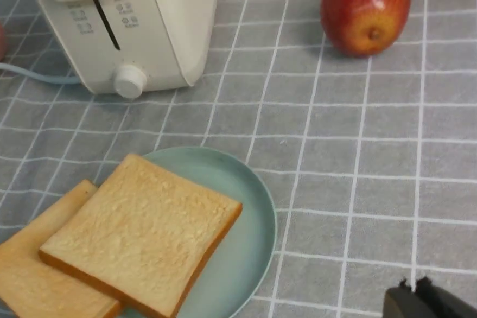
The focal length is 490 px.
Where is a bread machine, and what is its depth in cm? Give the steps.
Location: (151, 48)
Opposite edges: (62, 49), (208, 49)
Size in pixels = 208 - 62 = 146 px
Actual size: about 13.8 cm
Depth = focal length * actual size / size in pixels = 490 * 13.8 / 146 = 46.3 cm
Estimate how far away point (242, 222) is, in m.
0.402
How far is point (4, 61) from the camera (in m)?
0.619
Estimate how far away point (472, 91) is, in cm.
41.8
